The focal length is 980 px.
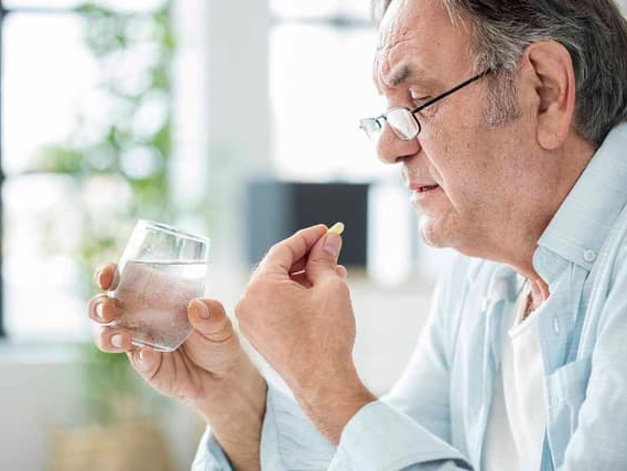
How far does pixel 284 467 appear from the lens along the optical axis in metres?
1.63

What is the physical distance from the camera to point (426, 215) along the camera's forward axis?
1.62 metres

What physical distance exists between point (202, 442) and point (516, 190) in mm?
683

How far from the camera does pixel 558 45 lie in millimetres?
1502

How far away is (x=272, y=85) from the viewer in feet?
18.5

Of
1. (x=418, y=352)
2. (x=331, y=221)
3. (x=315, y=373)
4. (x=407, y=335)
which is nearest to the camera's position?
(x=315, y=373)

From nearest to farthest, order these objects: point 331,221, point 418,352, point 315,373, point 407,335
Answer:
point 315,373 → point 418,352 → point 331,221 → point 407,335

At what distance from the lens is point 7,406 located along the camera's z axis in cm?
511

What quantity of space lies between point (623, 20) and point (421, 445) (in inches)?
29.7

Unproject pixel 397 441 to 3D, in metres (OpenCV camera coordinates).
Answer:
(0.12, 0.29, 1.35)

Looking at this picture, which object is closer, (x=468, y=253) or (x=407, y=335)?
(x=468, y=253)

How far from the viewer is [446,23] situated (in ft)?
5.07

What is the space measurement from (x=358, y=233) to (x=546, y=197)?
325 centimetres

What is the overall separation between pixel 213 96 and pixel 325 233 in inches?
149

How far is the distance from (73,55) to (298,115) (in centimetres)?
133

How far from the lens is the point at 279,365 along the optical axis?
4.66ft

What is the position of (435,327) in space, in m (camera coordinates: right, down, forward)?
(0.24, 0.18, 1.93)

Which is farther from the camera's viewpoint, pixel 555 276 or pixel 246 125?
pixel 246 125

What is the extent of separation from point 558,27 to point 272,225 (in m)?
3.54

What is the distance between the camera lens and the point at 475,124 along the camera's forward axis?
1.54 meters

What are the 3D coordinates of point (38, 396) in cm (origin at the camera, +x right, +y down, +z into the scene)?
(-145, 84, 514)

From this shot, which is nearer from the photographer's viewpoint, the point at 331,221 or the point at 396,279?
the point at 331,221

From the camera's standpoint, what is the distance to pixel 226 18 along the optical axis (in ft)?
17.1
